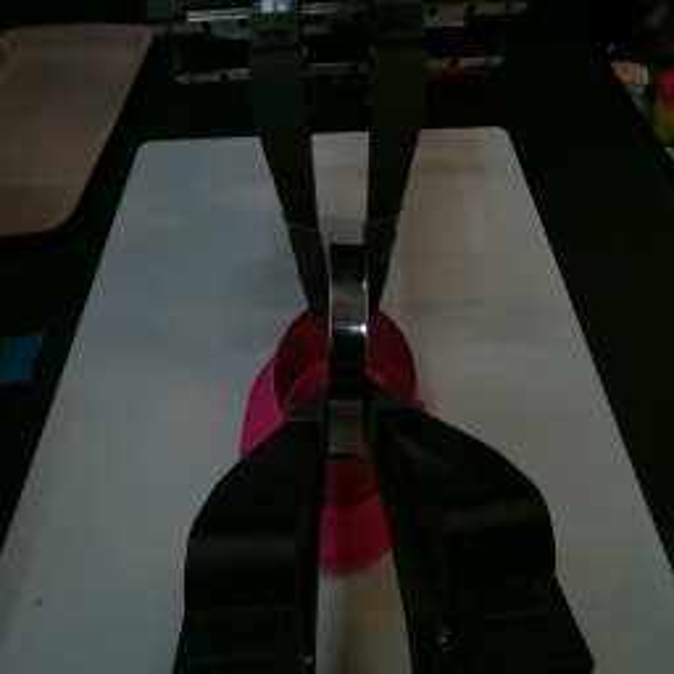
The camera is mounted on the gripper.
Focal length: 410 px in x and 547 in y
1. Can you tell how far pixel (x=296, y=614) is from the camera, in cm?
Its depth is about 7.0 cm.
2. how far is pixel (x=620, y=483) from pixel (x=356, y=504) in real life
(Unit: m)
0.116 m
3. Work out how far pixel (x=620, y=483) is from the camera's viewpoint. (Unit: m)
That's 0.174 m.
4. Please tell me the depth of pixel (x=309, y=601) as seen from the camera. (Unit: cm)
I'd say 10.3 cm.
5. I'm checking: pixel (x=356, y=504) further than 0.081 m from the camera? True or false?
true
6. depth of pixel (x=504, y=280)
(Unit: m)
0.230 m.
